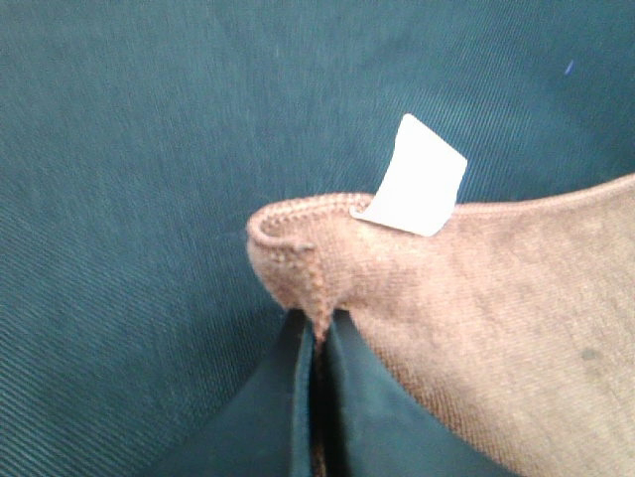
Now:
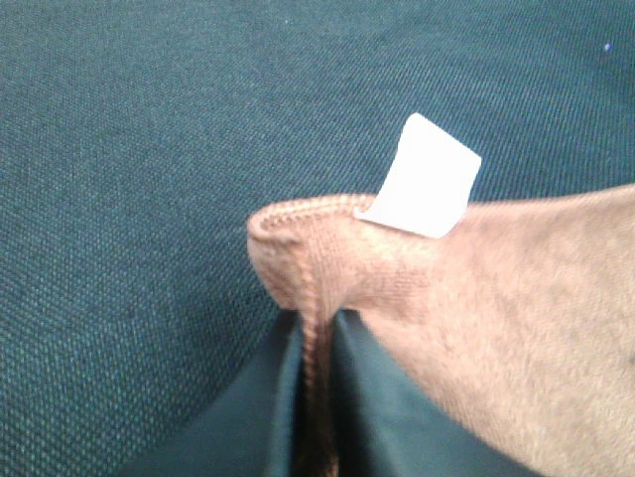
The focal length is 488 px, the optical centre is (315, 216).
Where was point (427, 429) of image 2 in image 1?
on the gripper
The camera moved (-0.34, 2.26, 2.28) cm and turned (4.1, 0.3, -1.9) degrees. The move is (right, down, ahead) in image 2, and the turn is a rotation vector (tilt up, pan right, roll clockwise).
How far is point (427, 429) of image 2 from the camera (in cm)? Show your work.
Match in image 1: it moves with the camera, so can't triangulate
Estimated depth ≈ 7.0 cm
